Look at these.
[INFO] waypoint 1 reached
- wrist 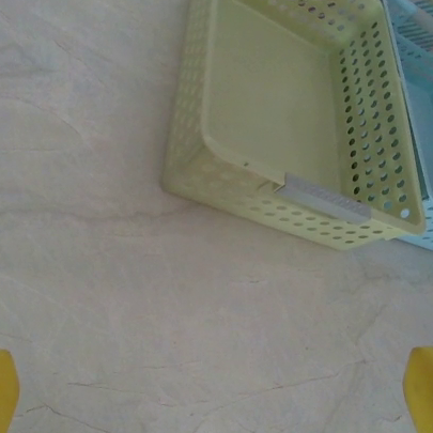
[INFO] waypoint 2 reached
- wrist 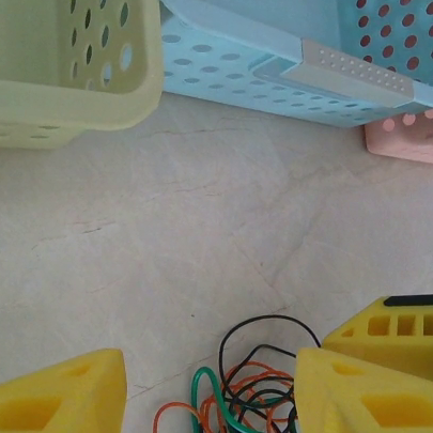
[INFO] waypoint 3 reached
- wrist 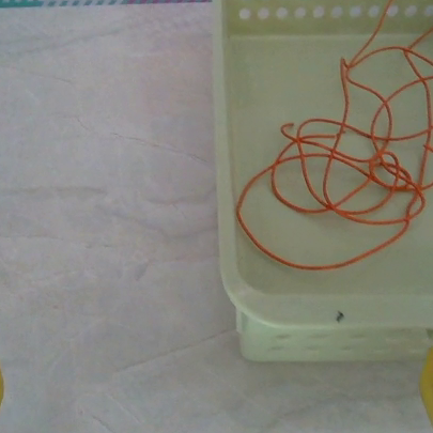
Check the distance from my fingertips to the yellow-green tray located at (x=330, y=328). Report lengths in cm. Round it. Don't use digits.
Four centimetres.
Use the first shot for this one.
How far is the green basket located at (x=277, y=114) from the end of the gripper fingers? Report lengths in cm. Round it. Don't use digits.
Thirty-six centimetres.
